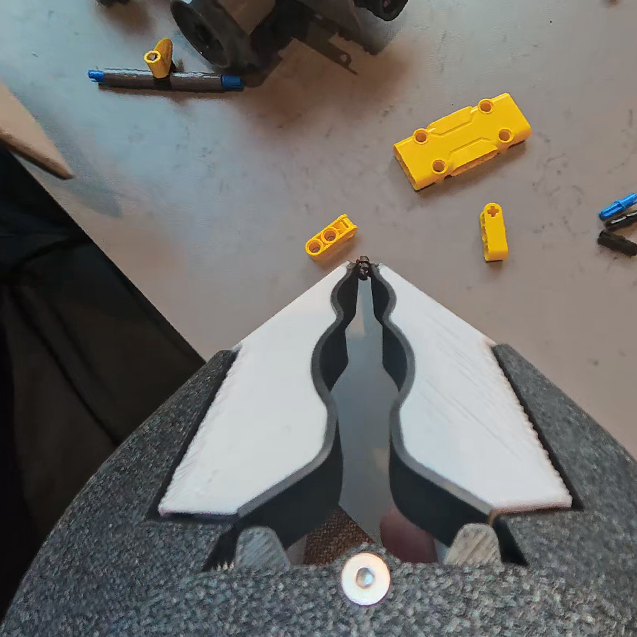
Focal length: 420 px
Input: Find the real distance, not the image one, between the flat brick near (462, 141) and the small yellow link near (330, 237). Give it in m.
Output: Looks like 0.071 meters.
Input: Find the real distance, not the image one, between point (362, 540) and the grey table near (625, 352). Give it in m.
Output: Looks like 0.128 meters.
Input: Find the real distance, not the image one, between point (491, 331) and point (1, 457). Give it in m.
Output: Looks like 0.294 meters.
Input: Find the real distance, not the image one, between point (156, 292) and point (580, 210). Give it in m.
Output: Looks like 0.186 meters.
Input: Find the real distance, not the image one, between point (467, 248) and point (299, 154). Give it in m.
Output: Looks like 0.087 meters.
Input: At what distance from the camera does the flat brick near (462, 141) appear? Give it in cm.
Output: Depth: 17.3 centimeters.
